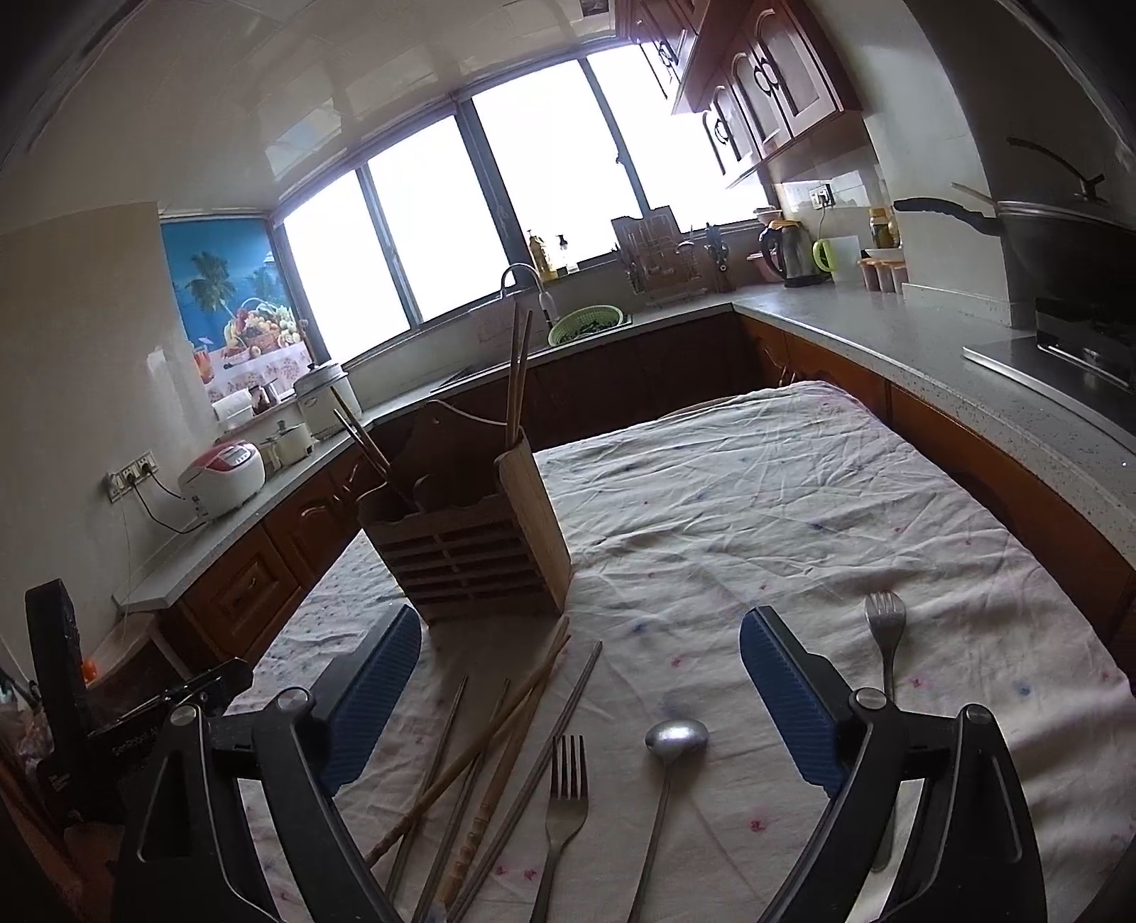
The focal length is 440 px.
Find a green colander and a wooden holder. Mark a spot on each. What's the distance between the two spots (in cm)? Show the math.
Green colander: at (601, 312), depth ≈ 169.2 cm
Wooden holder: at (475, 552), depth ≈ 33.4 cm
Gap in the image plane ≈ 78.6 cm
Depth gap = 169.2 - 33.4 = 135.8 cm
Straight-line distance = sqrt(gap in the image plane^2 + depth gap^2) = sqrt(78.6^2 + 135.8^2) = 156.9 cm
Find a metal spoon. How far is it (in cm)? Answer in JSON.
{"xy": [672, 738], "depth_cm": 21.3}
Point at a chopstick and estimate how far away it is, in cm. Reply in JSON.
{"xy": [542, 671], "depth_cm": 29.4}
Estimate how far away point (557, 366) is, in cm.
146.2
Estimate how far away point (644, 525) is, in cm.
42.6
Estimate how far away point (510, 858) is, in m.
0.171
